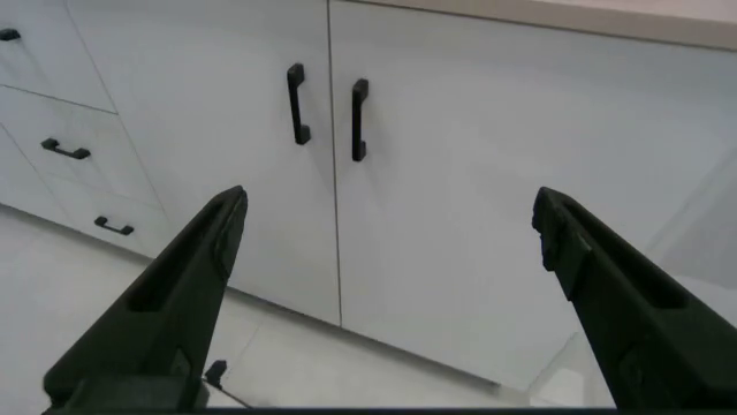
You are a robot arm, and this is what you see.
Looking through the camera, the surface at (279, 302) is about 85.1 centimeters away.
Of the surface at (268, 47) and the surface at (603, 43), the one in front from the camera's view is the surface at (603, 43).
Between the surface at (616, 106) and the surface at (439, 261), the more distant from the lens is the surface at (439, 261).
Of the two, the surface at (306, 96) and the surface at (592, 95), the farther is the surface at (306, 96).
Going straight from the surface at (603, 43) to the surface at (306, 96) covers 30.4 centimeters.
The surface at (592, 95) and the surface at (279, 302) sit about 72.2 centimeters from each other.
